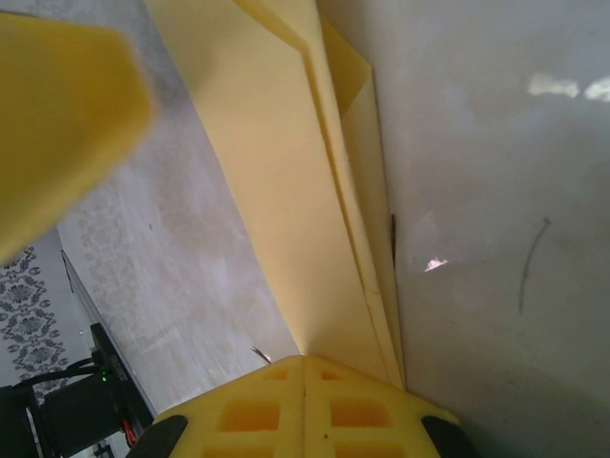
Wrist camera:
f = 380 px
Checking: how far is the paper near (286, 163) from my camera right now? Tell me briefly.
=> In this image, the depth of the paper near (286, 163) is roughly 79 mm.
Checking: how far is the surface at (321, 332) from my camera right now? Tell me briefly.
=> In this image, the depth of the surface at (321, 332) is roughly 87 mm.
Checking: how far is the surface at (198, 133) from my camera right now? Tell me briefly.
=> In this image, the depth of the surface at (198, 133) is roughly 112 mm.
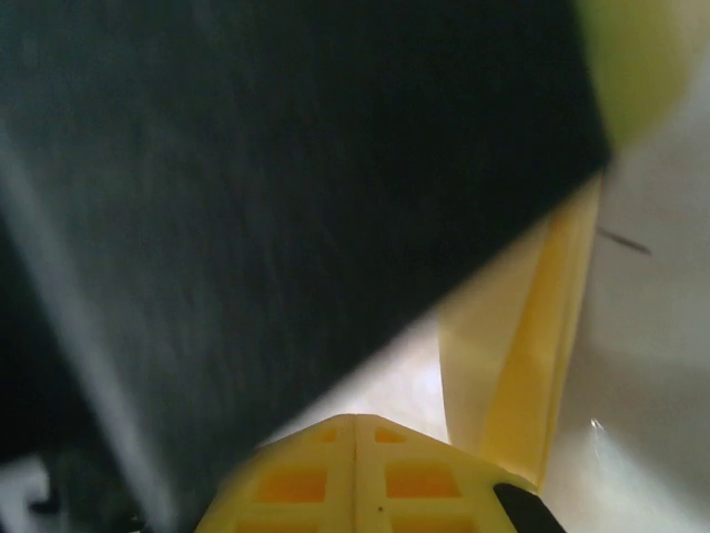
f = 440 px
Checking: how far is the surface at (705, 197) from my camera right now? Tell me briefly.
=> In this image, the depth of the surface at (705, 197) is roughly 71 mm.
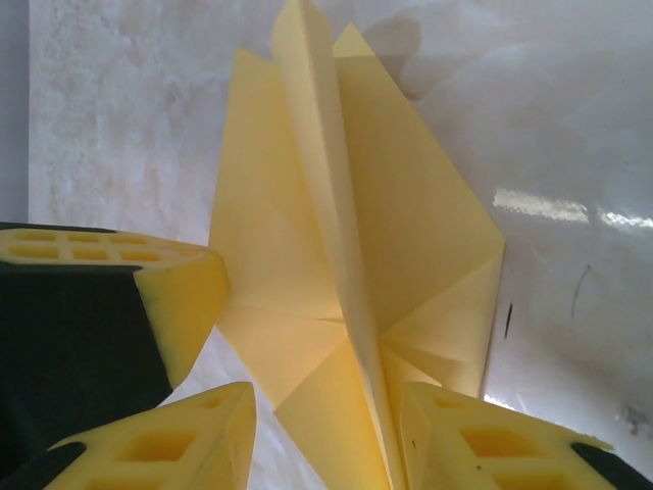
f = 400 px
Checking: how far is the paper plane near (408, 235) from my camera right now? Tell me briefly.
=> In this image, the depth of the paper plane near (408, 235) is roughly 129 mm.
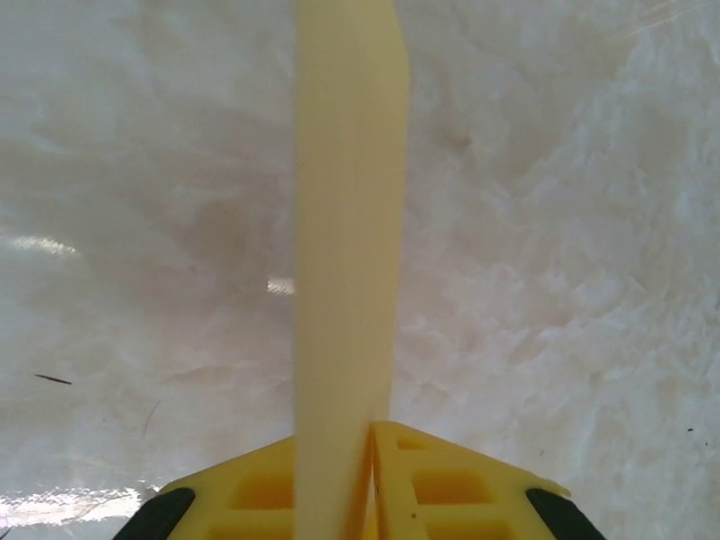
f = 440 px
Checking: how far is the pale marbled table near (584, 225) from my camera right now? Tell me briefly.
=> In this image, the depth of the pale marbled table near (584, 225) is roughly 260 mm.
